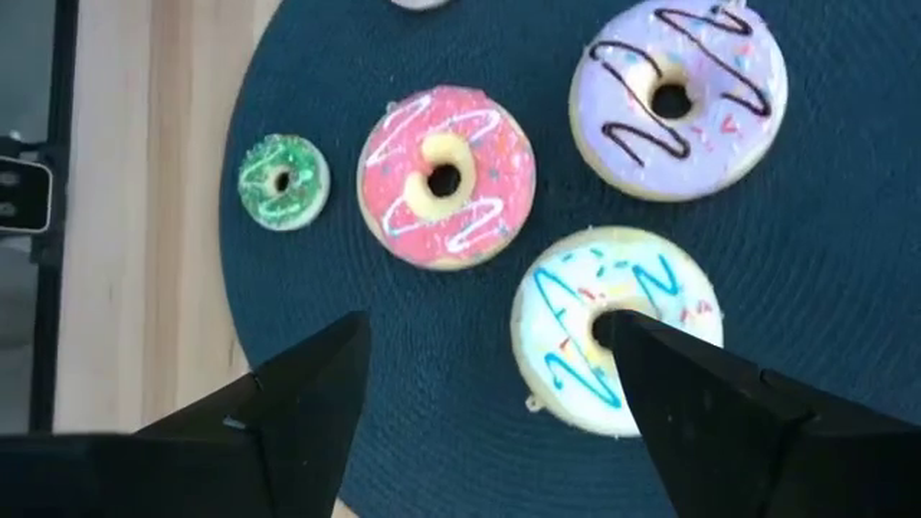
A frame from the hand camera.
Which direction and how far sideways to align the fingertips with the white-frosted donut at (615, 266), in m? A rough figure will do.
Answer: right 0.05
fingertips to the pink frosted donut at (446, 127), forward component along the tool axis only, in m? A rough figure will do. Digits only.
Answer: 0.11
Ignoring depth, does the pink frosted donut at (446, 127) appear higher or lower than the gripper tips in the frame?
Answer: higher
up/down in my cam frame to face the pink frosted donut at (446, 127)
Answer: up
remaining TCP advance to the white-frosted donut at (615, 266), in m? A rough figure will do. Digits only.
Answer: 0.07
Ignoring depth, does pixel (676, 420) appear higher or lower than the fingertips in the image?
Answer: lower
